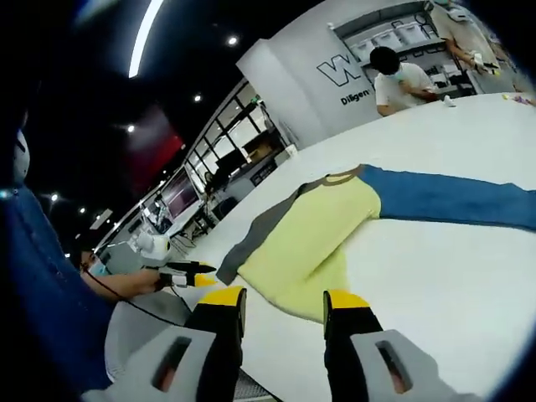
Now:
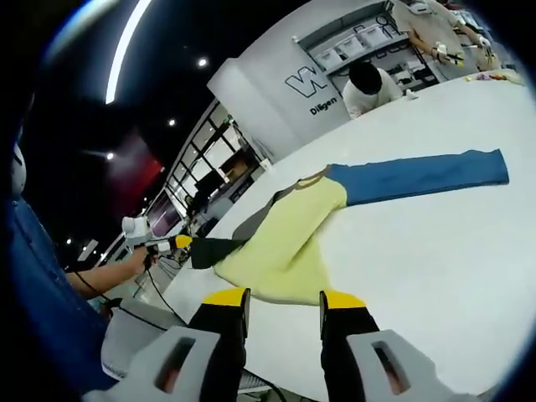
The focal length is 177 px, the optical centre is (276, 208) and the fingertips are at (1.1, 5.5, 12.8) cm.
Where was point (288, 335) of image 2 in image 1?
[302, 352]
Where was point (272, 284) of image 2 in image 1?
[290, 293]
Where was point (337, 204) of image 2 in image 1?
[370, 214]
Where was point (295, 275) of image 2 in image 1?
[316, 287]
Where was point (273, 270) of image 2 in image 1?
[293, 276]
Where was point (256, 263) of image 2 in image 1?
[276, 265]
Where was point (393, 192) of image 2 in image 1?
[430, 212]
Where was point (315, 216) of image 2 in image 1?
[345, 224]
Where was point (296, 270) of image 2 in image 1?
[317, 282]
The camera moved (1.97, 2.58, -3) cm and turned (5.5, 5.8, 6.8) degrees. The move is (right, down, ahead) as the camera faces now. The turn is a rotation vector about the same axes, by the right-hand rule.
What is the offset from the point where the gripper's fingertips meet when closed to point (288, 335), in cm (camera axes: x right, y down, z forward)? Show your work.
In image 1: (302, 352)
Lens distortion: too large to triangulate
Depth by eye ≈ 17.1 cm
Right of the camera ≈ 1.4 cm
Down from the camera ≈ 15.1 cm
Offset = (right, down, depth) - fingertips = (1.4, 15.1, 17.1) - (1.1, 5.5, 12.8) = (0.3, 9.6, 4.3) cm
Is that point where the fingertips would close? no
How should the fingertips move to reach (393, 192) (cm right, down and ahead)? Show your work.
In image 1: (430, 212)
Lens distortion: large, but it has little effect on this depth
With the camera's turn undone = (430, 212) rotated by (-5.5, -5.8, -6.8) degrees = (402, 212)
Shift in y = 212 - 192 = 20 px
Pixels from centre = 212 - 208 = 4 px
Depth = (focal length * move down - pixels from centre * move ahead) / shift = (177 * 2.58 - 4 * (-3)) / 20 = (456.66 - (-12)) / 20 = 468.66 / 20 = 23.4 cm
Right of the camera ≈ 18.3 cm
Down from the camera ≈ -2.6 cm
Offset = (right, down, depth) - fingertips = (18.3, -2.6, 23.4) - (1.1, 5.5, 12.8) = (17.2, -8.1, 10.6) cm
Is that point where the fingertips would close? no
